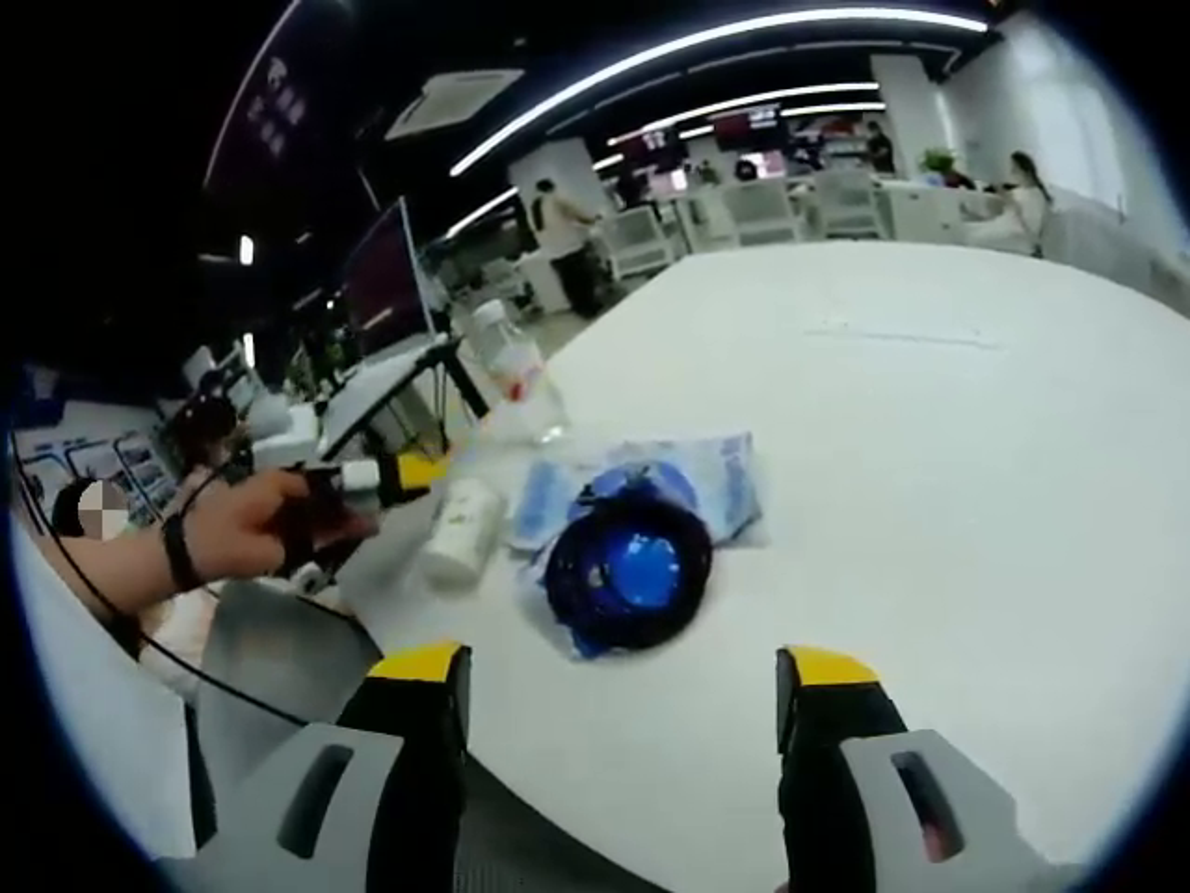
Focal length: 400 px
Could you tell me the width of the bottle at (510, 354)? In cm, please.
5.6 cm.

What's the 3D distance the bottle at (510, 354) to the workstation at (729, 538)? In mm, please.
297 mm.

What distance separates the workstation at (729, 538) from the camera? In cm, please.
27.3 cm.

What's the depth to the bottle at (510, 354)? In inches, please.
16.2 in.

